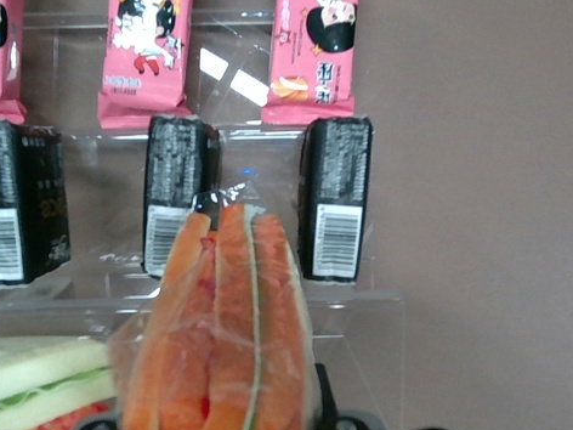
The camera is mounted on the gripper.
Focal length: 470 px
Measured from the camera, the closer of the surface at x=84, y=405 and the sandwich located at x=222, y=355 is the sandwich located at x=222, y=355.
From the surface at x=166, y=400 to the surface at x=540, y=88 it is 36 cm.
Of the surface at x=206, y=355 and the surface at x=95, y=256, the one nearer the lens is the surface at x=206, y=355.
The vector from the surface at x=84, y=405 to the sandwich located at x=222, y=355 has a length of 11 cm.
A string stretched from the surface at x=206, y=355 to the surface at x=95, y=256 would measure 26 cm.
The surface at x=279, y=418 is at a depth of 11 cm.
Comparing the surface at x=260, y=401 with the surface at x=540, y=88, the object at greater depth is the surface at x=540, y=88.
